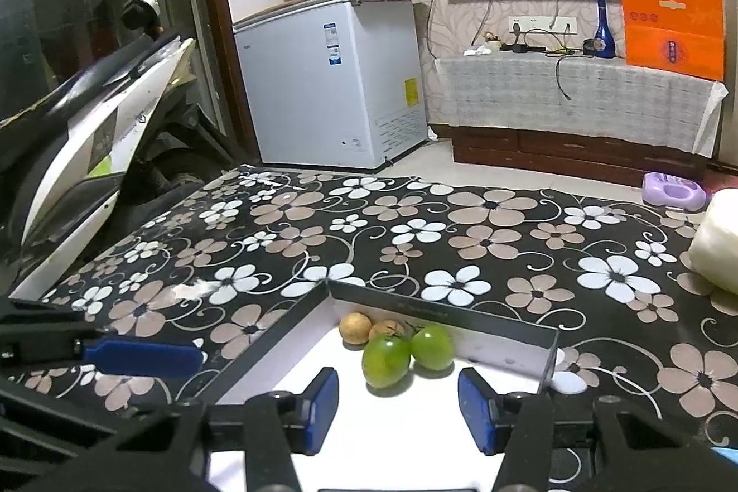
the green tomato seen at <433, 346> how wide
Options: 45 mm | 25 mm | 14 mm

25 mm

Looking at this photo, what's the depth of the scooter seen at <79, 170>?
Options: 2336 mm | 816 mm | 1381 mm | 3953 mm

816 mm

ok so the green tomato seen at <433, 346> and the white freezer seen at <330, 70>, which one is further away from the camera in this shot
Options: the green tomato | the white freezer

the white freezer

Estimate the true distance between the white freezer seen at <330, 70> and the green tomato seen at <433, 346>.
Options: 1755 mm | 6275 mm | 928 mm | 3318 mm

1755 mm

